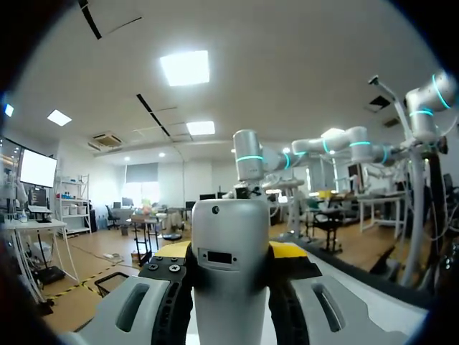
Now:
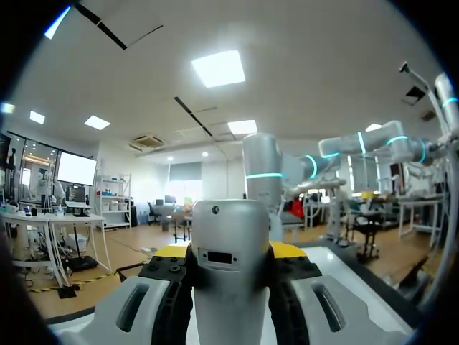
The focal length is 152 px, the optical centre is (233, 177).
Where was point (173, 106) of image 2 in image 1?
[135, 104]
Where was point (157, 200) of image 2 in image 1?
[114, 203]
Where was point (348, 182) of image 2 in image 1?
[305, 183]
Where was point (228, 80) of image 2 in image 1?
[192, 80]
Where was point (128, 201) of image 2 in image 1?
[87, 204]
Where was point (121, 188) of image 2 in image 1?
[80, 190]
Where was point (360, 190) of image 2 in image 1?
[317, 189]
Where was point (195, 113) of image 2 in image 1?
[155, 112]
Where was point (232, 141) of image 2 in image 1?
[188, 141]
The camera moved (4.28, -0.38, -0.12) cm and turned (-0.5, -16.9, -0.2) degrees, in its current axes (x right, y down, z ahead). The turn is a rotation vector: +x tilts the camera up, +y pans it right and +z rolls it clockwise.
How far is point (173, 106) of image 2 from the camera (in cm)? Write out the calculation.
Match in image 1: (135, 104)
Lens distortion: too large to triangulate
Estimated depth: about 240.9 cm
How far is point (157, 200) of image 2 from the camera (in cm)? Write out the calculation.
Match in image 1: (114, 203)
Lens distortion: too large to triangulate
Estimated depth: about 546.3 cm
